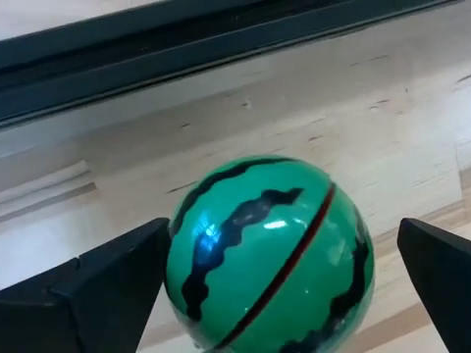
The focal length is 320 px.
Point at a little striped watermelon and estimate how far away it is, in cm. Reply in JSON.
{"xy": [270, 254], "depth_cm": 7.8}
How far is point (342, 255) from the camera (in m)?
0.081
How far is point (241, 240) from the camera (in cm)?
7.8
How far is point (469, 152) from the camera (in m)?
0.140
